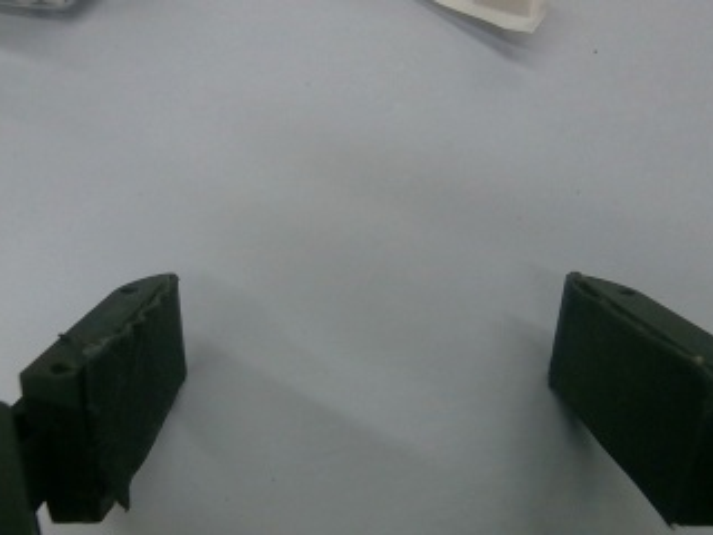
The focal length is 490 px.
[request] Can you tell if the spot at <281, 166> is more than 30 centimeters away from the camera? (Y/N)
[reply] N
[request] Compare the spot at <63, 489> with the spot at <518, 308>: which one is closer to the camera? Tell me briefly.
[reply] The spot at <63, 489>, I think.
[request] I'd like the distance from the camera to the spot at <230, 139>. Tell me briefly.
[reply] About 12.9 centimeters.
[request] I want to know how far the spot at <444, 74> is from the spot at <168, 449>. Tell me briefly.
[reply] roughly 12.2 centimeters
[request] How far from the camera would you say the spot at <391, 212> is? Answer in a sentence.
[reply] I'd estimate 12.2 centimeters.
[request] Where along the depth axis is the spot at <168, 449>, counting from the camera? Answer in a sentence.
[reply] It's about 9.7 centimeters away.
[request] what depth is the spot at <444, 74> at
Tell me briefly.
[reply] Depth: 14.3 centimeters.
